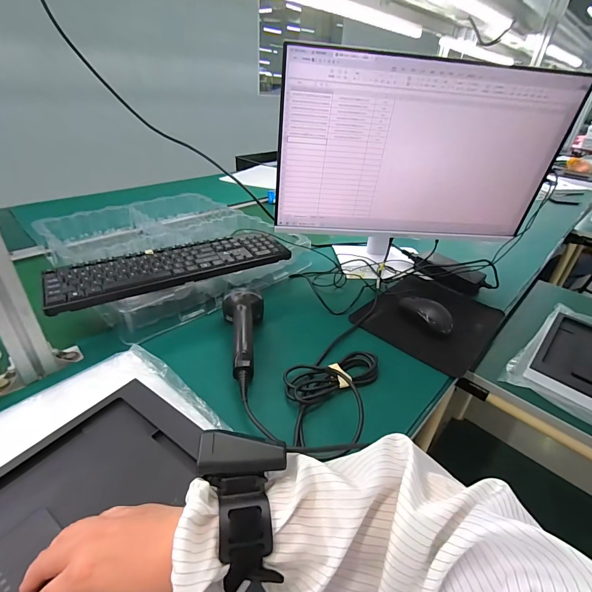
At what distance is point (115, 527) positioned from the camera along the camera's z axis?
0.765ft

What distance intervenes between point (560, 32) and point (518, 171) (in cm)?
197.9

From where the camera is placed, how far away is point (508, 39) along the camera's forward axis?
1716 mm

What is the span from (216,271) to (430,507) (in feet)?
1.529

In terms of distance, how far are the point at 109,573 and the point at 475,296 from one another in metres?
0.754

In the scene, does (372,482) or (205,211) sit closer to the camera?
(372,482)

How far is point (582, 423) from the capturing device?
48.0 centimetres

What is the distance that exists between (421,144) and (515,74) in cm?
16.9

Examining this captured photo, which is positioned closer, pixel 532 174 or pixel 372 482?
pixel 372 482

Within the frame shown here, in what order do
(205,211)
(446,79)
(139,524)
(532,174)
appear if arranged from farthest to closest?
1. (205,211)
2. (532,174)
3. (446,79)
4. (139,524)

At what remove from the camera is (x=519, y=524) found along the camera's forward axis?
0.192 meters

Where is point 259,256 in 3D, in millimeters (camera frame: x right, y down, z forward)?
(-68, -74, 626)

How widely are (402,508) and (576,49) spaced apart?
2.781 meters

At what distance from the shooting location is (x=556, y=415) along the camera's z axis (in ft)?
1.644

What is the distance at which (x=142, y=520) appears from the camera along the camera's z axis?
0.242m

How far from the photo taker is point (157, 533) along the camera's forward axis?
22.8 cm

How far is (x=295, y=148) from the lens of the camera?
0.589m

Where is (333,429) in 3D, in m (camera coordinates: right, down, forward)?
(0.048, 0.168, 0.421)

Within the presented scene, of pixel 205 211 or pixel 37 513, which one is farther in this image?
pixel 205 211

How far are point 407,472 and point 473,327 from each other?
1.434 ft

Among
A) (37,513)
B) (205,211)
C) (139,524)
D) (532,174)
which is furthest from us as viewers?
(205,211)

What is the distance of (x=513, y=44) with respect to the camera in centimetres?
174.7

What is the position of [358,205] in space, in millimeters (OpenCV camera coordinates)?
(126, -180, 666)
